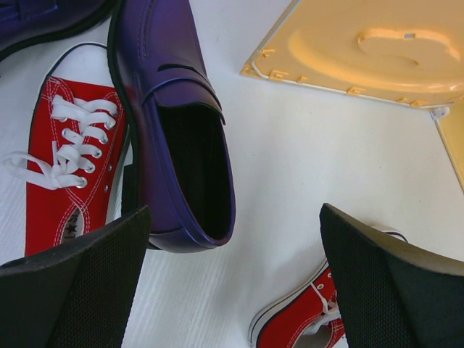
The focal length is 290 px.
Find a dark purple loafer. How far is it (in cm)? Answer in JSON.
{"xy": [155, 77], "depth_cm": 23.3}
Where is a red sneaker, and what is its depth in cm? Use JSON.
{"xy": [68, 98], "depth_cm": 26.2}
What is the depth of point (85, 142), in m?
0.25
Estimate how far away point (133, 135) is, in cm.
27.2
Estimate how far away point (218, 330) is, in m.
0.33
